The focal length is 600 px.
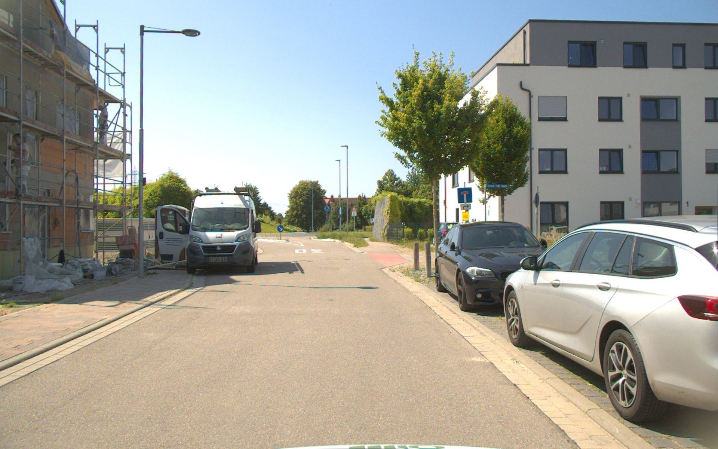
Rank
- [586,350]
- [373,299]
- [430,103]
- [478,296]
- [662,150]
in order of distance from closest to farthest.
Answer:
[586,350]
[478,296]
[373,299]
[430,103]
[662,150]

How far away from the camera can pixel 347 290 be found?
13.7 meters

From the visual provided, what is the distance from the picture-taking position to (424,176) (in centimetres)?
1795

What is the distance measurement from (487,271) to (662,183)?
29.1 m

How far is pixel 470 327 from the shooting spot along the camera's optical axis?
29.0 ft

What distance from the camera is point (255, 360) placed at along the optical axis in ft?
22.3

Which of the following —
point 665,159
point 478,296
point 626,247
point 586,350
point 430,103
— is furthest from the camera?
point 665,159

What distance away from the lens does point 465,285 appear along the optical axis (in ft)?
33.7

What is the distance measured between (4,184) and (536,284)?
15.9 meters

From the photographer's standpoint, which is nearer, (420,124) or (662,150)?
(420,124)

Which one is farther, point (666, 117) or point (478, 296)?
point (666, 117)

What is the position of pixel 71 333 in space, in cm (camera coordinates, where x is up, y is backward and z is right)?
(-142, -804, -391)

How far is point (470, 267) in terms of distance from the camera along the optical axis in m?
10.1

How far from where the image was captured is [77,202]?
63.4 feet

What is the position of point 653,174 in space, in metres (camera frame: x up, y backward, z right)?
(2.50, -34.49, 16.50)

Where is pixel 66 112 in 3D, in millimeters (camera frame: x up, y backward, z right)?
(3598, -20943, -10336)

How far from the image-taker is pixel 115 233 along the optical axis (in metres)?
26.8

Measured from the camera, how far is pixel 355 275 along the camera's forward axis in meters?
17.7

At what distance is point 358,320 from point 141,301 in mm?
4373

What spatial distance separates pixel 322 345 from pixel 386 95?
39.2 feet

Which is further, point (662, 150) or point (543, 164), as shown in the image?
point (543, 164)

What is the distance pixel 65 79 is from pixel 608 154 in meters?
27.9

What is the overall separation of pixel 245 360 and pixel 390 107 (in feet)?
38.7
